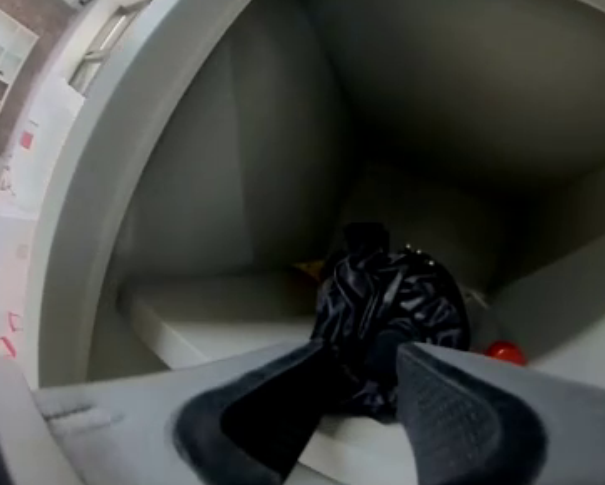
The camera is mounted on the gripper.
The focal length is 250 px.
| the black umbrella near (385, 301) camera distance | 12.1 centimeters |
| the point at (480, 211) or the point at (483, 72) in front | the point at (483, 72) |
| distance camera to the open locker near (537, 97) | 11.6 centimeters |
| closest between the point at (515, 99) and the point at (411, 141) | the point at (515, 99) |
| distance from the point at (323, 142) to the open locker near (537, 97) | 21.8 centimeters |
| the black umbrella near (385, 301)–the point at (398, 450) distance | 7.0 centimeters |
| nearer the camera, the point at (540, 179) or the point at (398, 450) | the point at (398, 450) |
